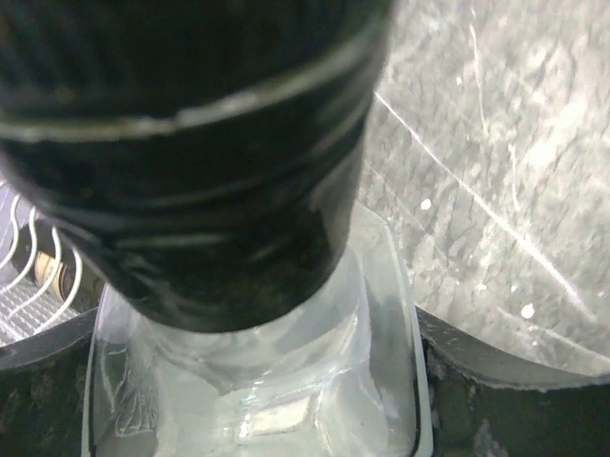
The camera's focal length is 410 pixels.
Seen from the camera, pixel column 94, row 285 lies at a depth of 13 inches.
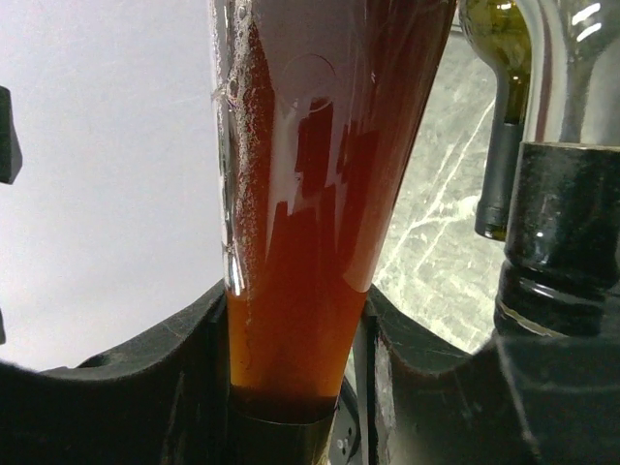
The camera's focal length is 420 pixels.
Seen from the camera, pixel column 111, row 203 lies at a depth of 24 inches.
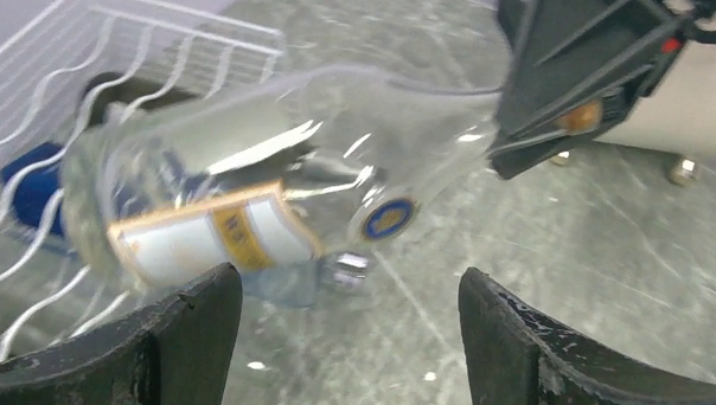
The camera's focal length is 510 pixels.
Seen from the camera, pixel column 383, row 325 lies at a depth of 17 inches.
